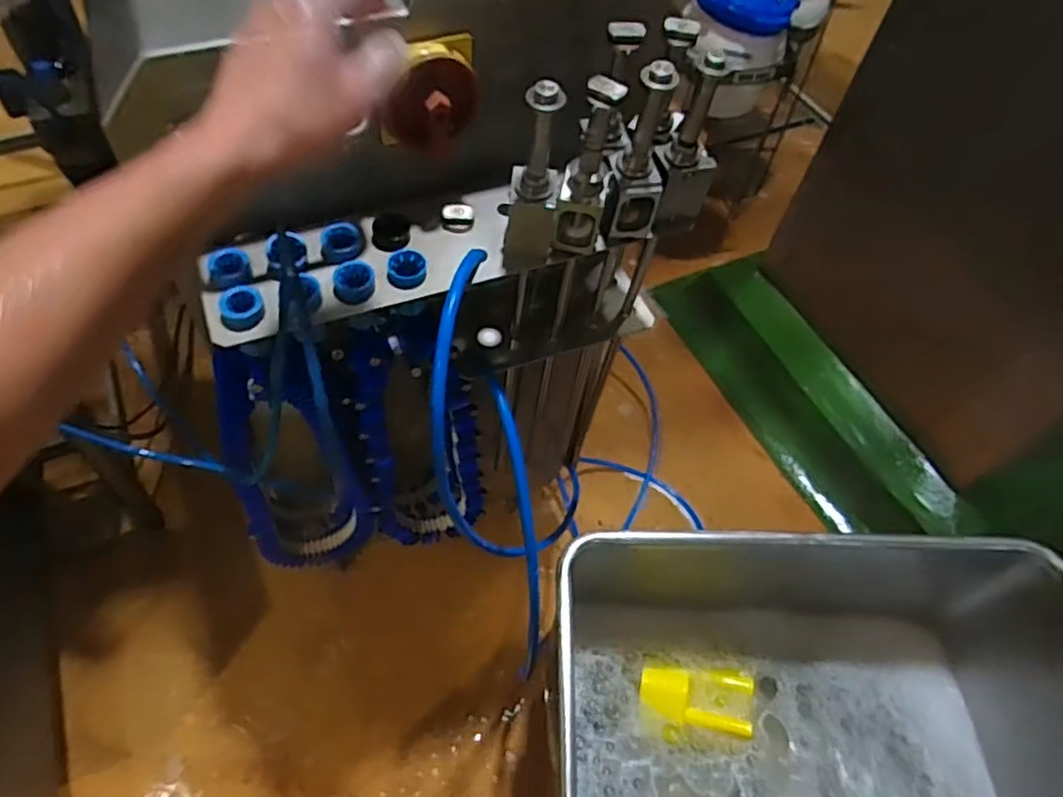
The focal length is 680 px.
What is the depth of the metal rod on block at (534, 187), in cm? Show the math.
Edges: (548, 79), (524, 271)
Physical size ≈ 17.1 cm
Size in the image = √((548 - 524)² + (271 - 79)²) = 193 px
Distance = focal length · physical size / size in the image = 680 · 17.1 / 193 = 60.2 cm
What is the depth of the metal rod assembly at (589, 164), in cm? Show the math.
Edges: (606, 76), (570, 255)
Physical size ≈ 16.0 cm
Size in the image = √((606 - 570)² + (255 - 76)²) = 183 px
Distance = focal length · physical size / size in the image = 680 · 16.0 / 183 = 59.5 cm
